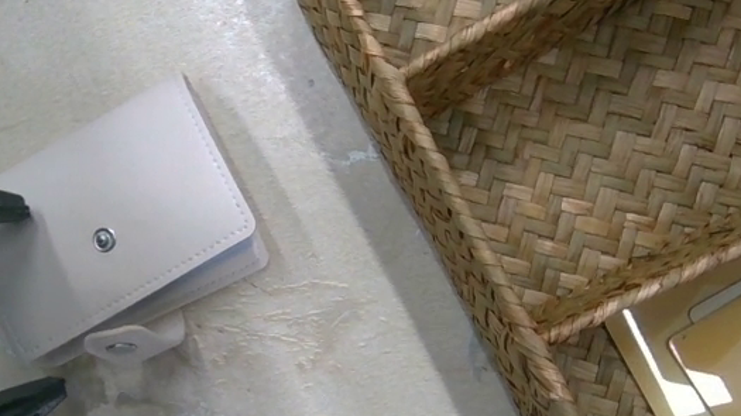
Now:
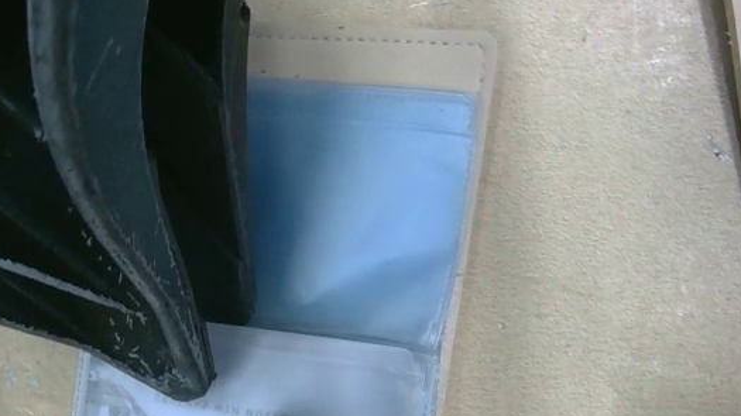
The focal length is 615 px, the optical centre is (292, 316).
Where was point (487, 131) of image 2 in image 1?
out of view
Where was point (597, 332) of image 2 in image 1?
out of view
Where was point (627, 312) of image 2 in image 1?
out of view
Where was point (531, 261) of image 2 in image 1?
out of view
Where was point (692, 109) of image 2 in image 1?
out of view
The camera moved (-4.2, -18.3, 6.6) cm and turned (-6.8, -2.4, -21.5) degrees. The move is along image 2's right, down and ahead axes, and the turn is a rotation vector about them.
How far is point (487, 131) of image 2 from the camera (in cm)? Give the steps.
Same point in image 1: out of view, so can't triangulate
Estimated depth ≈ 15.6 cm
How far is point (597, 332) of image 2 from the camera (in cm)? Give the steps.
Same point in image 1: out of view, so can't triangulate
Estimated depth ≈ 15.4 cm
